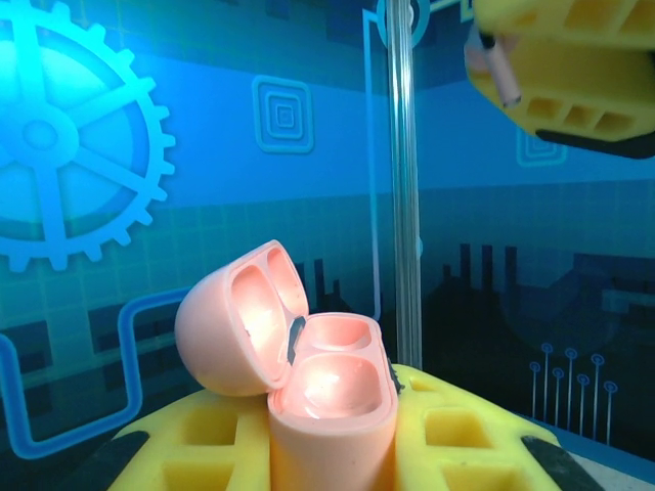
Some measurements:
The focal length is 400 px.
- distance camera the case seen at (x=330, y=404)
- 2.6 inches or so.
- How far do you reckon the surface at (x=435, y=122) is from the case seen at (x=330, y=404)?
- About 30.5 inches.
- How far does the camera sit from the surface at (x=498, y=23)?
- It's roughly 4.4 inches from the lens.
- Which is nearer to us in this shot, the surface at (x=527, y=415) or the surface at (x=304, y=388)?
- That's the surface at (x=304, y=388).
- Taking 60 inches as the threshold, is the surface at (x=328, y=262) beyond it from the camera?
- No.
